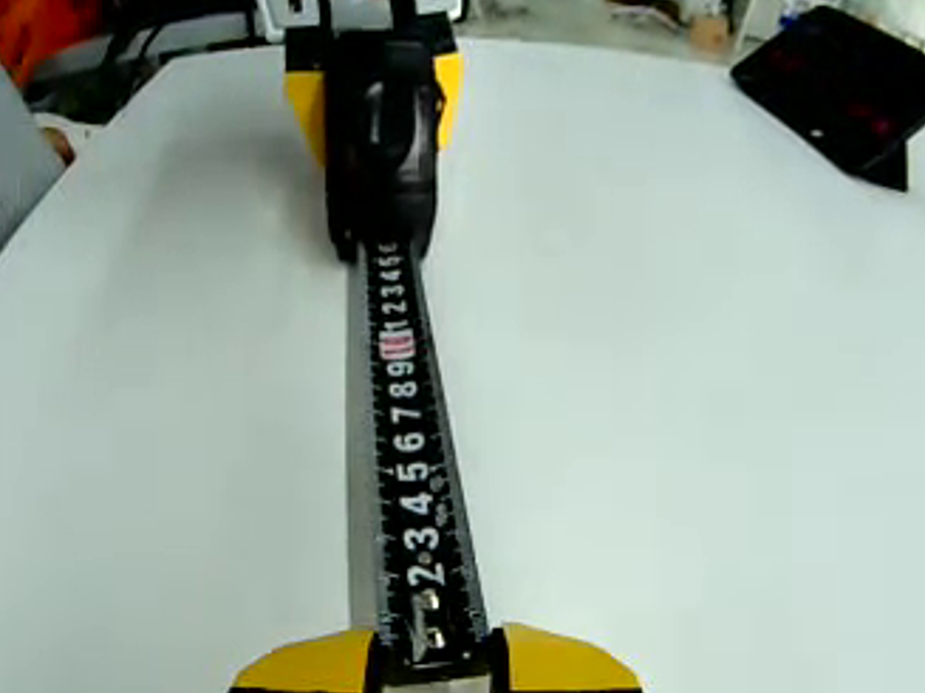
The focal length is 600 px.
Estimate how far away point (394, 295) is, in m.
0.209
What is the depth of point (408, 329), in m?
0.196
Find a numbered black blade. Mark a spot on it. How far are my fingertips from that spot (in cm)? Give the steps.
Where the fingertips would meet: pixel (456, 605), depth ≈ 12.5 cm
Numbered black blade: pixel (434, 615), depth ≈ 11.9 cm
Forward = object depth − fingertip depth = 11.9 − 12.5 = -0.6 cm
Right of the fingertips ≈ -0.5 cm
Down from the fingertips ≈ -0.1 cm
Straight-line distance = √(forward² + right² + down²) = √((-0.6)² + (-0.5)² + (-0.1)²) = 0.8 cm
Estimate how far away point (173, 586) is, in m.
0.137
